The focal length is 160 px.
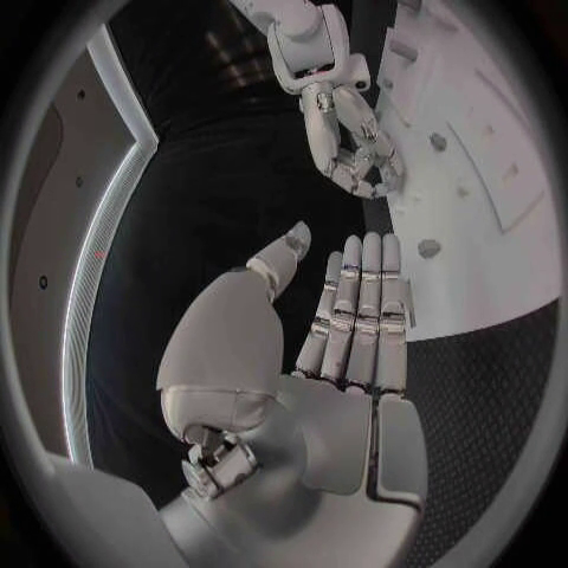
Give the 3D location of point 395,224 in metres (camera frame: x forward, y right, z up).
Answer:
(0.211, 0.167, 0.073)

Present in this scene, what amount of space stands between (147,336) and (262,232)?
691mm

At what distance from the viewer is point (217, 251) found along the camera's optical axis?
0.724 metres

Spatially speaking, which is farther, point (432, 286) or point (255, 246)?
point (255, 246)

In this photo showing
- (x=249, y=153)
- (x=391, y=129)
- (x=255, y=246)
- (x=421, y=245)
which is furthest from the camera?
(x=249, y=153)

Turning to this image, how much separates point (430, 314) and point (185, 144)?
1.740 m

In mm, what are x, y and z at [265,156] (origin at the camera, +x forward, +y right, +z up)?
(899, -130, 634)

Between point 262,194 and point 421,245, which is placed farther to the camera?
point 262,194

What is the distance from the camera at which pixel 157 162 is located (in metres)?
1.075

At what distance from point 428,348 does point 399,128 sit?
253mm

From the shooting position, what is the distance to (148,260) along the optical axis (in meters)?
0.734

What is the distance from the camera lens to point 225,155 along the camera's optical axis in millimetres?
947

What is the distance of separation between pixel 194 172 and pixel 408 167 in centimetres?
122.1

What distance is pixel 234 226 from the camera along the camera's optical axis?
2.487 ft

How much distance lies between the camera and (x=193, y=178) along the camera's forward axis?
2.995 feet

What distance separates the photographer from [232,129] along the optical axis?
1044 millimetres

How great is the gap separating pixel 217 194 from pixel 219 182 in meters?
0.084

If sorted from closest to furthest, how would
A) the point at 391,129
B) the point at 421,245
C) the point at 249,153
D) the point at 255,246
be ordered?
the point at 421,245 → the point at 391,129 → the point at 255,246 → the point at 249,153

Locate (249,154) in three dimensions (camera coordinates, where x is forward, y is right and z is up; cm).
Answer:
(92.2, -24.4, 67.4)

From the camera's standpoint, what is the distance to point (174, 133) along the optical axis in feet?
3.718

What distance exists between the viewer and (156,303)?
2.128ft

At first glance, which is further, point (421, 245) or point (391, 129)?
point (391, 129)

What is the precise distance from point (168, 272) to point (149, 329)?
0.813 ft
